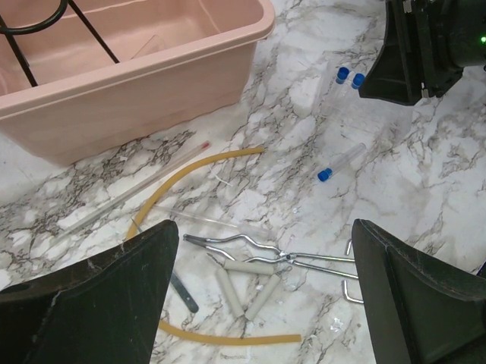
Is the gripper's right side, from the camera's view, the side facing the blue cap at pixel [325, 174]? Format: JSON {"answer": "yes"}
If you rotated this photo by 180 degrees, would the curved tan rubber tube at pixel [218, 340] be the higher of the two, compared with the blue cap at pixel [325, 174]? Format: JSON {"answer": "yes"}
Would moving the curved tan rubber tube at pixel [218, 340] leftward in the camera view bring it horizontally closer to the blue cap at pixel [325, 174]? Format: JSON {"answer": "no"}
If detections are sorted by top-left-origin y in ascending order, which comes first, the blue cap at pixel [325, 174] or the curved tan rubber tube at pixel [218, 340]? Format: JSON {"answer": "the blue cap"}
